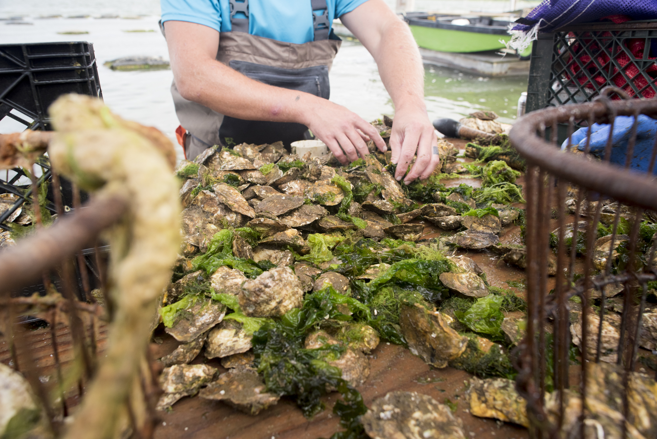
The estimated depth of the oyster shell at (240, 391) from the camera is 58 centimeters.
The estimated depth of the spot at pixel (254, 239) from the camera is 82 centimeters.
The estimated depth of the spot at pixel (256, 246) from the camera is 82 centimeters.
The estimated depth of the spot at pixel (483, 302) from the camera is 69 centimeters.
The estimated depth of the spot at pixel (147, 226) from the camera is 37 centimeters.
